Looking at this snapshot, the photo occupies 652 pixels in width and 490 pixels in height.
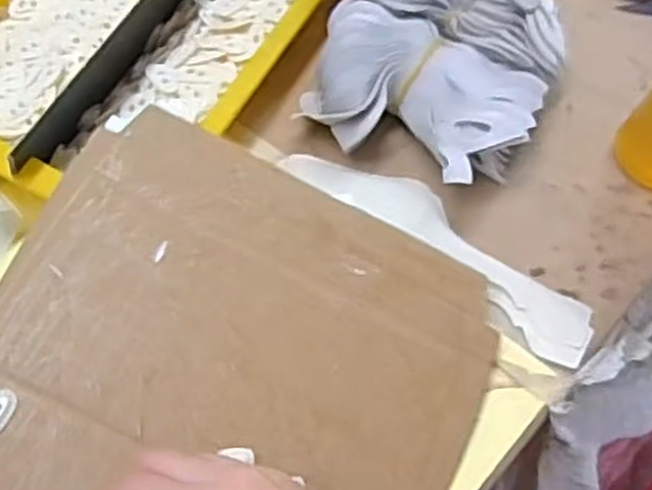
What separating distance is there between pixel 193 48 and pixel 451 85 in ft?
0.511

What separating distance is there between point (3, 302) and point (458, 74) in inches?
10.91

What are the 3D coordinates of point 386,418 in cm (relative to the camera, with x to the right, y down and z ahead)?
(2.9, 8.6, 39.3)

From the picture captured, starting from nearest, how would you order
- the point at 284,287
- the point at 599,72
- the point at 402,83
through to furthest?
the point at 284,287 → the point at 402,83 → the point at 599,72

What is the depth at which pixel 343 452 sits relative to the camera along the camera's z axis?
14.96 inches

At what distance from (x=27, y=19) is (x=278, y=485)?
0.351 metres

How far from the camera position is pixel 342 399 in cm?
39.1

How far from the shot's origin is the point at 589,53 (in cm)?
54.6

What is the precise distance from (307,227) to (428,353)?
0.291ft

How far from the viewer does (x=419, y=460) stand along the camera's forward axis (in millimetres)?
389

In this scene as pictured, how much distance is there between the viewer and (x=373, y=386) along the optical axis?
398 millimetres

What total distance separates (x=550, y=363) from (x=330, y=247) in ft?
0.439

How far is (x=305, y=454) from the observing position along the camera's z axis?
374 mm

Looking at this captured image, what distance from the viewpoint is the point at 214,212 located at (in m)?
0.400

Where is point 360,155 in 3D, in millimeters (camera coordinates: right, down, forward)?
(19, -52, 490)

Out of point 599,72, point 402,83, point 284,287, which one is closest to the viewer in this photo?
point 284,287

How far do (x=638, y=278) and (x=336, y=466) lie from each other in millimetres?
208

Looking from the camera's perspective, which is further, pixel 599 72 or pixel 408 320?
pixel 599 72

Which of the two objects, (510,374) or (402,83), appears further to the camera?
(402,83)

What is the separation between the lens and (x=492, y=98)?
1.520 feet

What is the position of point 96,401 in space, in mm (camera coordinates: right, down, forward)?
(-108, 74, 355)

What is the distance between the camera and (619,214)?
0.492 metres
